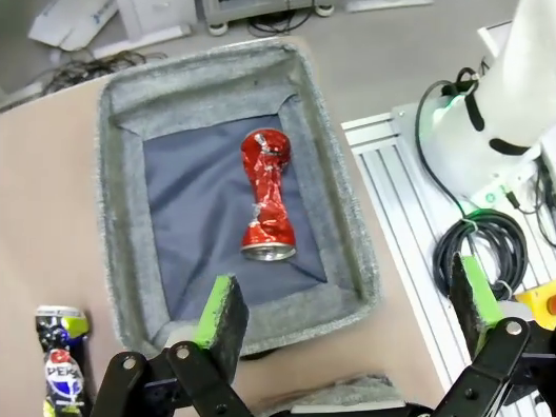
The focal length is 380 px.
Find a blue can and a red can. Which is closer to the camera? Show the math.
Blue can: pixel (57, 379), depth ≈ 25.3 cm
Red can: pixel (266, 195), depth ≈ 35.7 cm
Compare the depths: 25.3 < 35.7
Closer: blue can
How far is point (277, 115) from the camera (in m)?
0.442
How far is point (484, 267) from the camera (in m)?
0.542
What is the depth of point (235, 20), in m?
1.617
